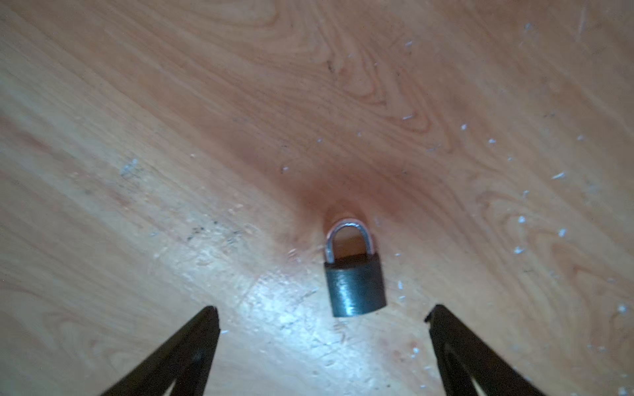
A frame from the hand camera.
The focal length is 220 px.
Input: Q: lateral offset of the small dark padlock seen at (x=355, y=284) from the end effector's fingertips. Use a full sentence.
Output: I need to move sideways to line up with the small dark padlock seen at (x=355, y=284), and the move is 1.9cm right.
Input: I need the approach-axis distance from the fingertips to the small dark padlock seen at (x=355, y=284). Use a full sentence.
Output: Moving straight along its axis, the tool tip reaches the level of the small dark padlock seen at (x=355, y=284) after 2.5cm.
